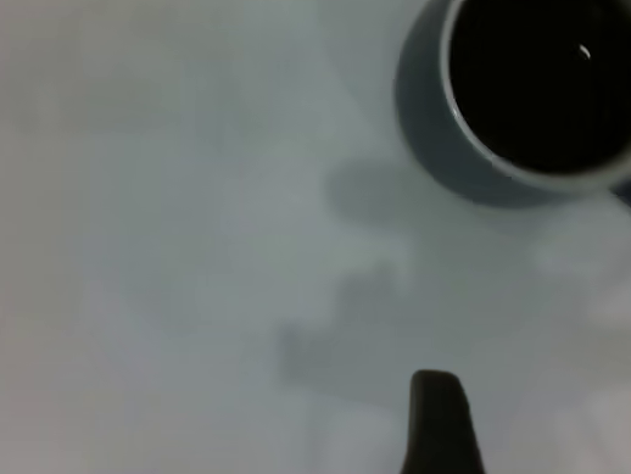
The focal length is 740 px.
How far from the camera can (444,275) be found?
337 mm

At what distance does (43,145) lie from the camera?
327 millimetres

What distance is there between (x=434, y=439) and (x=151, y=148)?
0.835ft

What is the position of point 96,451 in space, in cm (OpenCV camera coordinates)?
(-9.6, 9.4, 33.0)

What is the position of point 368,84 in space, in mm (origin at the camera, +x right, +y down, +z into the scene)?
(24, -69, 334)

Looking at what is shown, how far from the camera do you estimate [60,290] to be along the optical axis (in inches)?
12.92

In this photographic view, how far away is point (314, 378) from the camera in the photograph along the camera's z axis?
334mm

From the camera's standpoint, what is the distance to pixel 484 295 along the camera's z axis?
0.338 metres

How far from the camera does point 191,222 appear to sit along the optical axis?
0.331 metres

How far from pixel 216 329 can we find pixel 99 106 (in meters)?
0.112

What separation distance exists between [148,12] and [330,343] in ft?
0.554

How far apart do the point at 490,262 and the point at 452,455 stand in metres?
0.248

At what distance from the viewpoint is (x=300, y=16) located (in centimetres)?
33.2

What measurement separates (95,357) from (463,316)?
0.165m

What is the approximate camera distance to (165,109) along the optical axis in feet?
1.082

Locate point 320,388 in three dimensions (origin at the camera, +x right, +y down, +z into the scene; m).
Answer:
(0.002, 0.068, 0.334)

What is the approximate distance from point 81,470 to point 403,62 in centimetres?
22.8

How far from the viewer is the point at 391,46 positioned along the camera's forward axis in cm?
33.4
